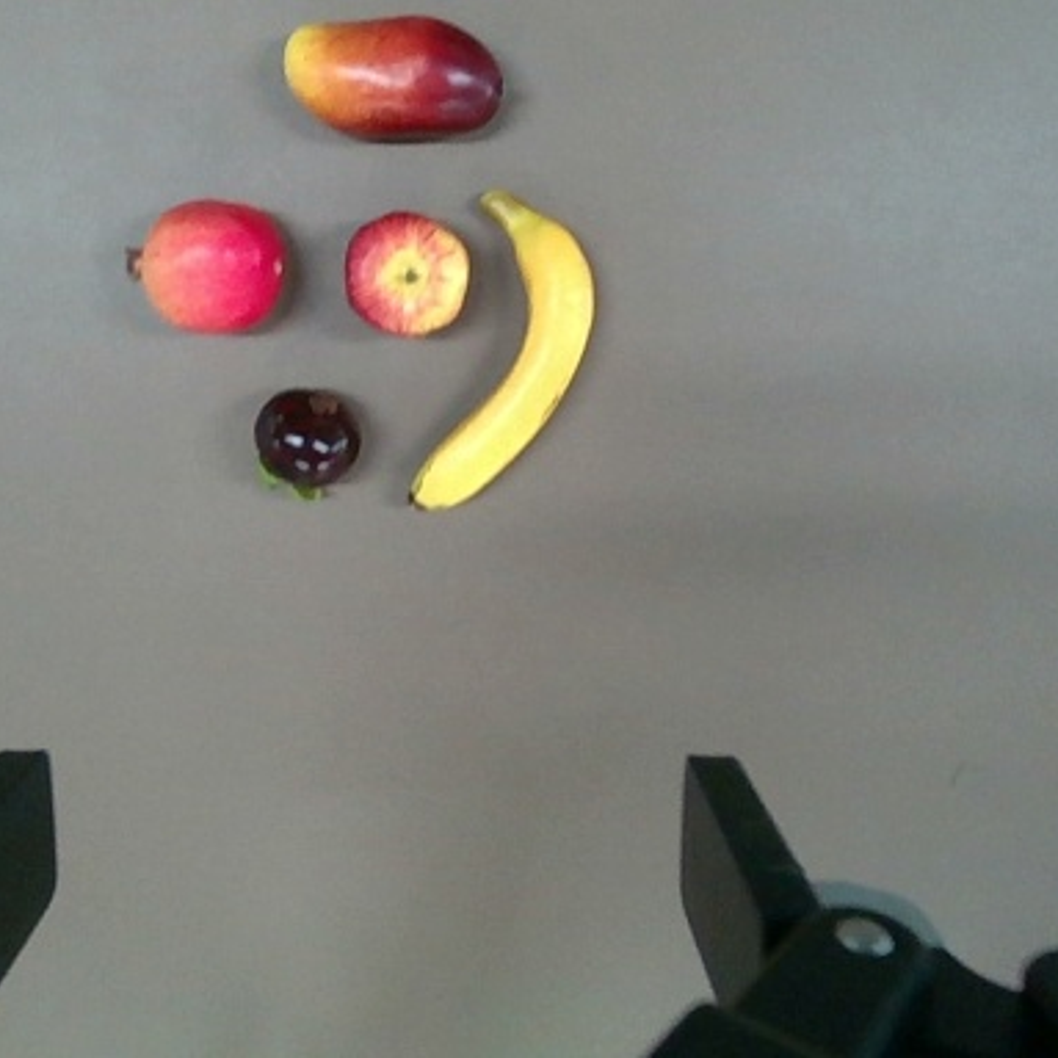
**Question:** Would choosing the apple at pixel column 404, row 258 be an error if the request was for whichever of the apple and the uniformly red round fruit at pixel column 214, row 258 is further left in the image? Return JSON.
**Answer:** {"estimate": "yes"}

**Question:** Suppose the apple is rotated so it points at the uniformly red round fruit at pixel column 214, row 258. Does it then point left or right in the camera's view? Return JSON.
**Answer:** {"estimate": "left"}

